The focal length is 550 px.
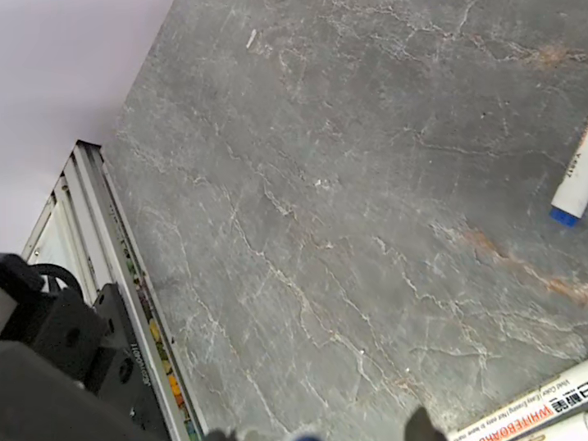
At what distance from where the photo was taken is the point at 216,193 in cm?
47.8

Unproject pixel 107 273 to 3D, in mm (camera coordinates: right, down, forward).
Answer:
(-191, 47, 593)

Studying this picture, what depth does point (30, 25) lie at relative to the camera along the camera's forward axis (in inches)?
22.67

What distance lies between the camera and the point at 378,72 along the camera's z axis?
362mm

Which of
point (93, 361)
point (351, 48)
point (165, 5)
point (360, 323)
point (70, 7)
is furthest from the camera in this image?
point (165, 5)

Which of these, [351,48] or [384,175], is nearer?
[384,175]

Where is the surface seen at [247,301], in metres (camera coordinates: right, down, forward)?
(-0.034, 0.054, 0.430)

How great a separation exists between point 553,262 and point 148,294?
1.233ft

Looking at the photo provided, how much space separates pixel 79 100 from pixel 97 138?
60 millimetres

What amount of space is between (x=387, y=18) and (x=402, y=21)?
0.044ft

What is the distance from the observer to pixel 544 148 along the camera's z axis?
0.900 ft

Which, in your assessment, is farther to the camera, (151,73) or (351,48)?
(151,73)

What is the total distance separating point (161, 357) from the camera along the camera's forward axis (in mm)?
501

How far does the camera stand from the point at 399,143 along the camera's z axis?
34.2cm

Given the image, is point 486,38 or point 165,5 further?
point 165,5

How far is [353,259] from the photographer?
1.177 ft

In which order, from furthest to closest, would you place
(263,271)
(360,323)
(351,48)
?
(263,271) > (351,48) > (360,323)

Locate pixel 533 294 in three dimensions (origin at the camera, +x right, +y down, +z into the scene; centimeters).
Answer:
(11.8, 3.3, 27.2)

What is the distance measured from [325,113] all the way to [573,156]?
0.179m

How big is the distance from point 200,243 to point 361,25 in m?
0.222

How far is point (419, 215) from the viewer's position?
0.325 meters

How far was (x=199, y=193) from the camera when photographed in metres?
0.497

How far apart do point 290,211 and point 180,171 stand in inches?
6.38
